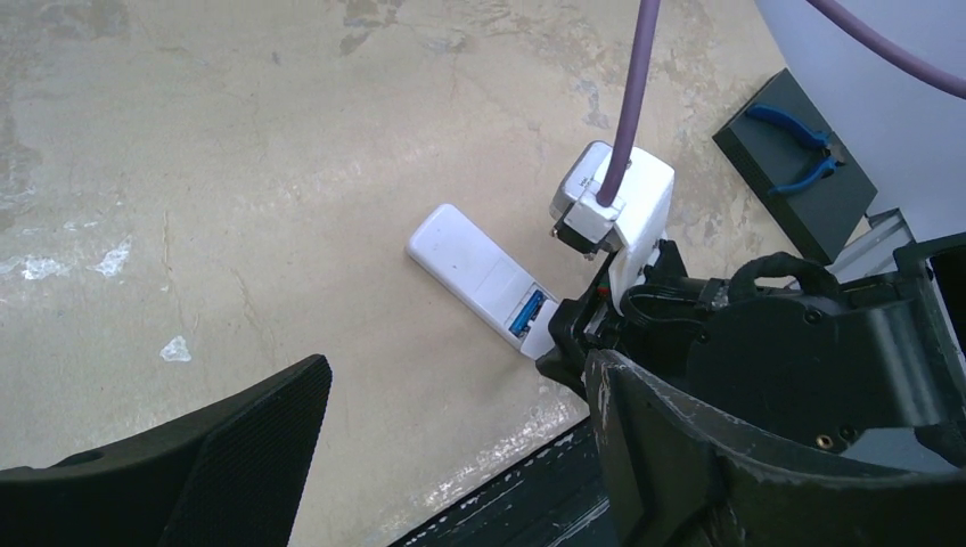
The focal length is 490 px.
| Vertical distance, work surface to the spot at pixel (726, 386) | 237 millimetres |
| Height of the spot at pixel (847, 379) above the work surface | 271 millimetres |
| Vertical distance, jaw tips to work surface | 227 millimetres |
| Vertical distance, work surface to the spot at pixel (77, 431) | 0 millimetres |
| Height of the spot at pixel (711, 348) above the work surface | 236 millimetres |
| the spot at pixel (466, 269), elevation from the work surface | 18 millimetres |
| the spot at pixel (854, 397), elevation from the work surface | 271 millimetres |
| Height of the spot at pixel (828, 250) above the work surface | 26 millimetres |
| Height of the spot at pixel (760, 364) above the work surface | 250 millimetres |
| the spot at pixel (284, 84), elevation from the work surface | 0 millimetres |
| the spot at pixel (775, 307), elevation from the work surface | 258 millimetres |
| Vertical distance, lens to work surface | 369 millimetres |
